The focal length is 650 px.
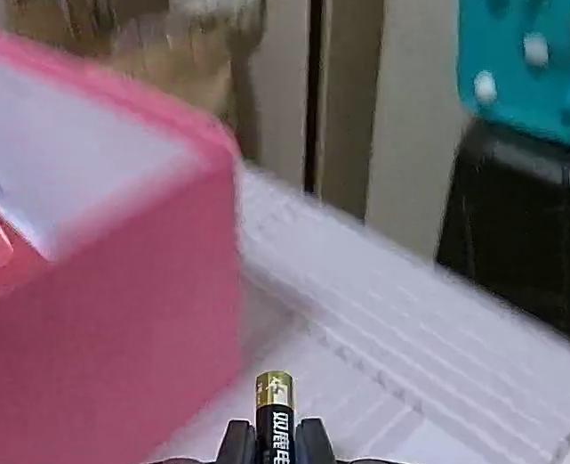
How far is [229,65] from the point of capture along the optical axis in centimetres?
130.0

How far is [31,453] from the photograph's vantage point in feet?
0.573

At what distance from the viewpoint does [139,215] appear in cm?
17.4

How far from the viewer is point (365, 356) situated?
283 millimetres

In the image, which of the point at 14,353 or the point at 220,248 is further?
the point at 220,248

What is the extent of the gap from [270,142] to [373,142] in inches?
13.88

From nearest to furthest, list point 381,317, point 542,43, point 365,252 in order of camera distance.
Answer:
point 381,317
point 365,252
point 542,43

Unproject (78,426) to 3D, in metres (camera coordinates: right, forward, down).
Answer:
(-0.063, 0.187, 0.058)

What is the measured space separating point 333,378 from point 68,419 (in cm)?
12.3

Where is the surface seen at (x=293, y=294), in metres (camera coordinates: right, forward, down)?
(0.004, 0.313, 0.029)

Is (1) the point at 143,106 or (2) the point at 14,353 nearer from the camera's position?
(2) the point at 14,353

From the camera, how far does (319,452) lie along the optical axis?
109mm

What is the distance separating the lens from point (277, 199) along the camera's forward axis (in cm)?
37.7

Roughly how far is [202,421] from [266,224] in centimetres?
13.6

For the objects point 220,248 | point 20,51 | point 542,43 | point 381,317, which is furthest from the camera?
point 542,43

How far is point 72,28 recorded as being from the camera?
1.446 metres

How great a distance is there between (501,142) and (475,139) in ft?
0.111

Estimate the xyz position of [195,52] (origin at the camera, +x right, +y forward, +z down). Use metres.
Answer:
(-0.157, 1.138, -0.320)

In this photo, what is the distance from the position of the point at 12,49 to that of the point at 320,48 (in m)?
0.591

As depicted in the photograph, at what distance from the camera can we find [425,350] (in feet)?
0.940

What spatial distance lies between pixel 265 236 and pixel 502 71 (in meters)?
0.496

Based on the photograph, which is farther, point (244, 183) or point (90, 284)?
point (244, 183)

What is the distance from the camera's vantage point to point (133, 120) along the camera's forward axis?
233 millimetres
